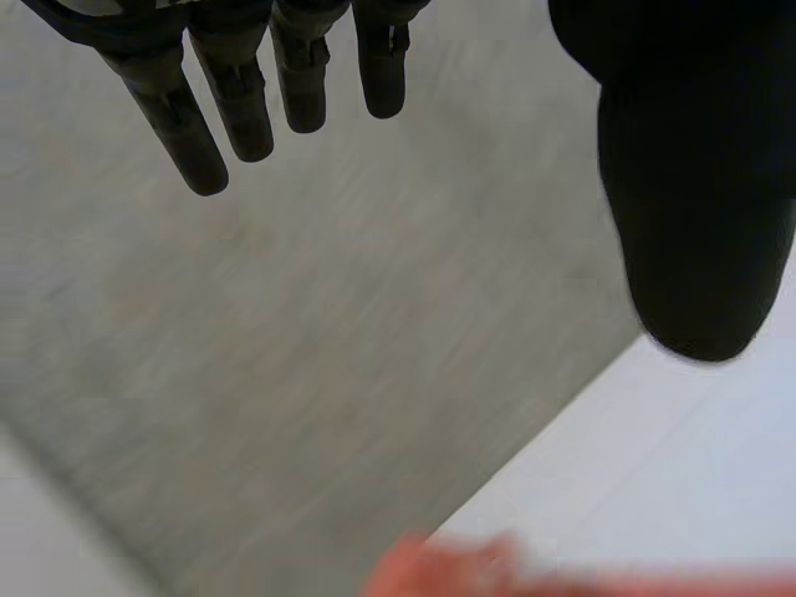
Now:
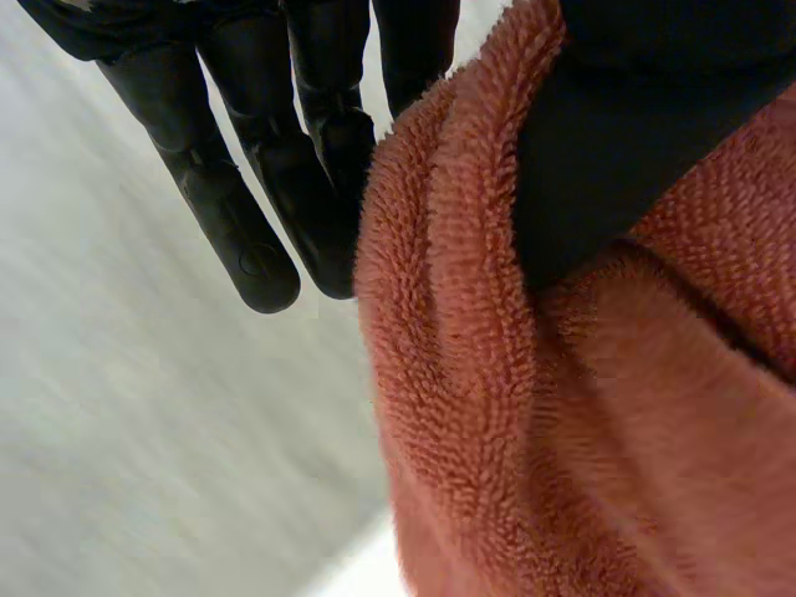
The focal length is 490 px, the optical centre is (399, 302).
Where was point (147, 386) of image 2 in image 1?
[436, 215]
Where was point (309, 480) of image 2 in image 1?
[576, 289]
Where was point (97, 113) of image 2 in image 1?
out of view
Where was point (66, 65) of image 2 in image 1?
out of view
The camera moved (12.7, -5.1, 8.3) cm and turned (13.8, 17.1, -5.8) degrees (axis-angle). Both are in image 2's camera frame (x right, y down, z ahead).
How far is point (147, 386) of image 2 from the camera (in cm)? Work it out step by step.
Same point in image 1: (436, 215)
Lens distortion: small
Corrected for the turn = (436, 215) rotated by (-13.8, -17.1, 5.8) degrees = (291, 331)
Shift in x = 291 - 147 = 144 px
Pixels from centre = 291 - 399 = -108 px
Depth = (focal length * move right - pixels from centre * move ahead) / shift = (490 * 12.7 - (-108) * 8.3) / 144 = (6223 - (-896.4)) / 144 = 7119.4 / 144 = 49.4 cm
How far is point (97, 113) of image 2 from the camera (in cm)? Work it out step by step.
Same point in image 1: out of view, so can't triangulate
Depth ≈ 52.9 cm
